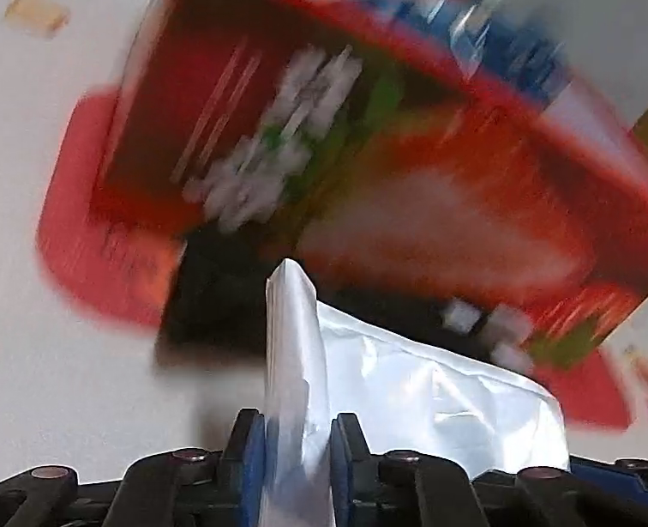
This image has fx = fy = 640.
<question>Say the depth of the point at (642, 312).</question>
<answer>50.1 cm.</answer>
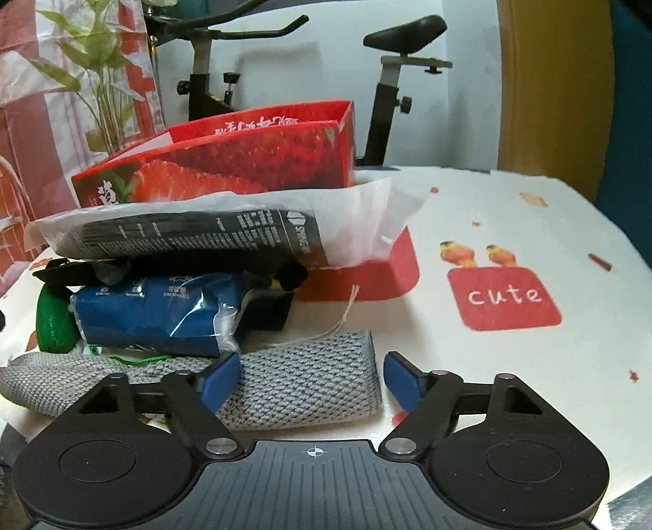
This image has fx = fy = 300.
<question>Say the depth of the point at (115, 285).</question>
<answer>18.5 cm.</answer>
